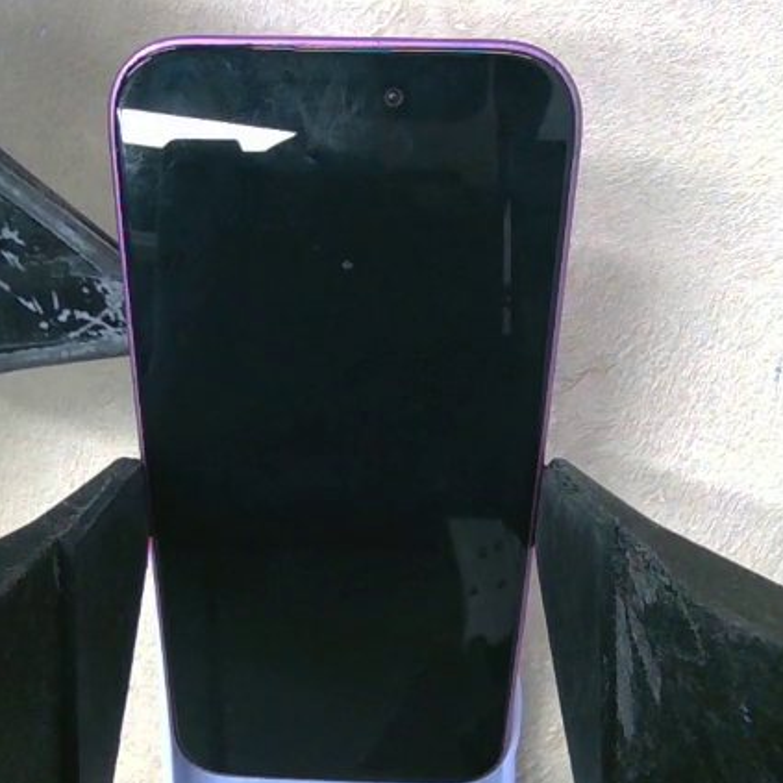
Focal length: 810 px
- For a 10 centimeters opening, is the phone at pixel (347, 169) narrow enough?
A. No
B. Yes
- B
